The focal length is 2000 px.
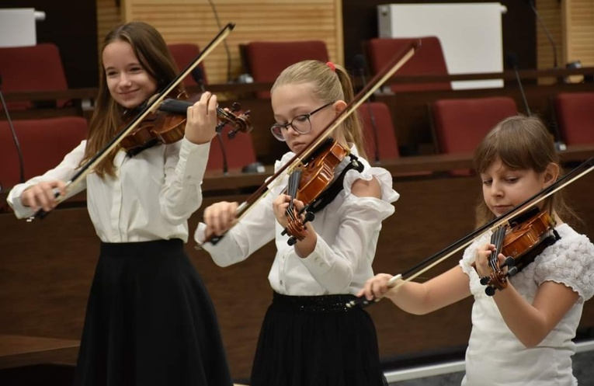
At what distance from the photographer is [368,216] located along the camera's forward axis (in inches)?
142

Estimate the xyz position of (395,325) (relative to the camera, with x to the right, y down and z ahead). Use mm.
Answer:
(341, 459, 6902)

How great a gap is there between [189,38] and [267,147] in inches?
86.3

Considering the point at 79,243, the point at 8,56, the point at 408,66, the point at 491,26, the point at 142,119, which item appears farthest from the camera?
the point at 491,26

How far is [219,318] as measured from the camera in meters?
6.36

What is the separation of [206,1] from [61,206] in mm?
4684

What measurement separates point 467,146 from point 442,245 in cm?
168

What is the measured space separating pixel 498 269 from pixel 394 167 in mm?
4070

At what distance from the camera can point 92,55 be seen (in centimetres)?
1065

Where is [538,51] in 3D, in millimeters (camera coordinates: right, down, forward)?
(1657, -970, 13695)

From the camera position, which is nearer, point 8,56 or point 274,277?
point 274,277

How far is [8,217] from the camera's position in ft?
19.2

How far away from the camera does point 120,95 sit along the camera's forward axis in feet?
14.1

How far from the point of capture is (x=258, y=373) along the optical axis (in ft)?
12.3

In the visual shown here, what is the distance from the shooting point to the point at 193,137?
12.8 ft

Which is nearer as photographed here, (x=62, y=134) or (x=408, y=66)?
(x=62, y=134)

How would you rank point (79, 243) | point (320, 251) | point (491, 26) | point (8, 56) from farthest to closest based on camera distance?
point (491, 26), point (8, 56), point (79, 243), point (320, 251)

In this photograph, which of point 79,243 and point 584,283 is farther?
point 79,243

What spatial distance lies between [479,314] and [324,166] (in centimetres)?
47

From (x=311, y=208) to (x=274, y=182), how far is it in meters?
0.09

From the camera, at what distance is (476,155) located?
3.61 meters

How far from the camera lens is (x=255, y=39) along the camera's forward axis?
10.9 m

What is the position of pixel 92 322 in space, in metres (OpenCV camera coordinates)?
(-0.45, 0.28, 4.37)
